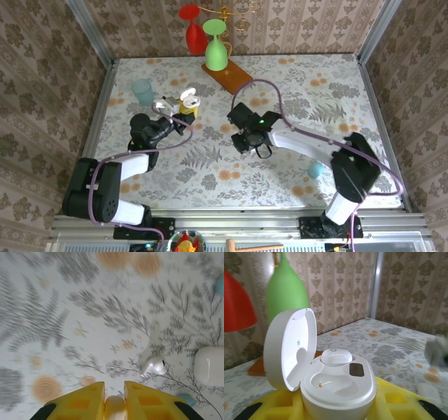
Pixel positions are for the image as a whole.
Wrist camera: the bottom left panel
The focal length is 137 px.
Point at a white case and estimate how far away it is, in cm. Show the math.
Pixel: (209, 365)
Edge pixels: (208, 346), (208, 385)
Apparent span = 385 - 346 = 39 px
Actual span ≈ 4.5 cm
Depth = focal length · actual span / apparent span = 137 · 4.5 / 39 = 15.8 cm
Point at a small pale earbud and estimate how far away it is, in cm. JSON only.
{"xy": [115, 408], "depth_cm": 7.9}
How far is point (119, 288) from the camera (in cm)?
16.3
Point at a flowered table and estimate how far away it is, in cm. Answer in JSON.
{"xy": [52, 322], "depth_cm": 17.2}
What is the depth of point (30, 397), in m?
0.183
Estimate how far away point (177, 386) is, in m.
0.169
